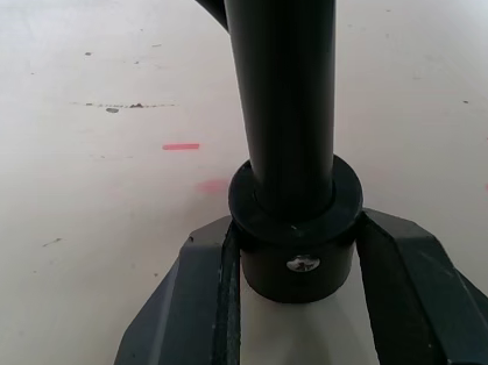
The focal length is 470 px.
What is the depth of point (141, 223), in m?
0.119
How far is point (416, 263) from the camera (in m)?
0.072
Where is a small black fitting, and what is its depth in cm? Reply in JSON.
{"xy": [296, 260], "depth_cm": 8.9}
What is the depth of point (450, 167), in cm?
13.3
